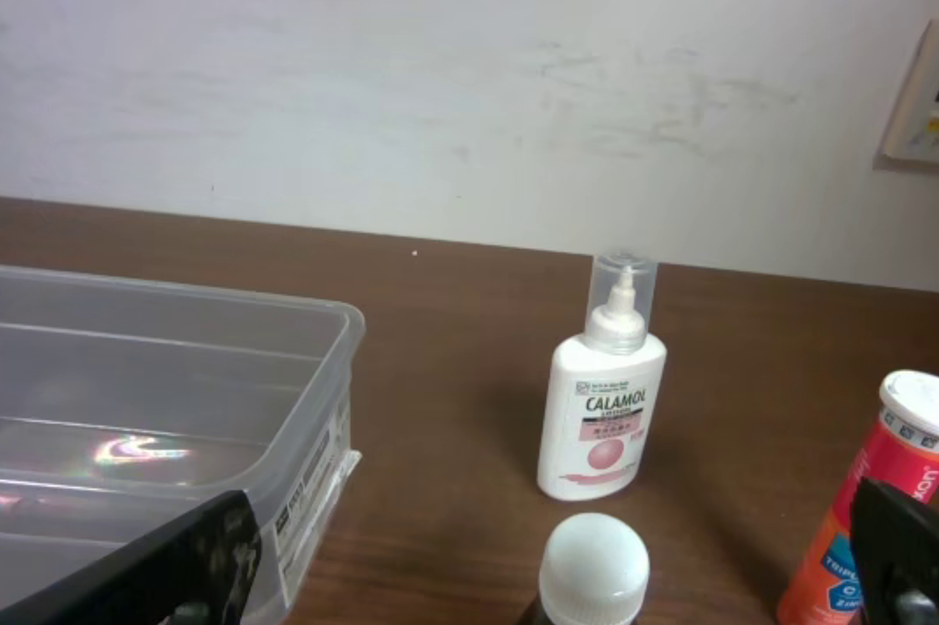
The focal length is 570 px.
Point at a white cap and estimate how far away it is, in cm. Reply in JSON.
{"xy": [596, 557], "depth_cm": 16.0}
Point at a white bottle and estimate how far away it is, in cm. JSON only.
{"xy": [608, 361], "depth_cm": 27.7}
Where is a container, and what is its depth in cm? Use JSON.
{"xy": [163, 387], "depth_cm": 31.5}
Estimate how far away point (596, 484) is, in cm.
31.6
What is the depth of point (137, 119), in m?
0.569
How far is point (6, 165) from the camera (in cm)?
59.6
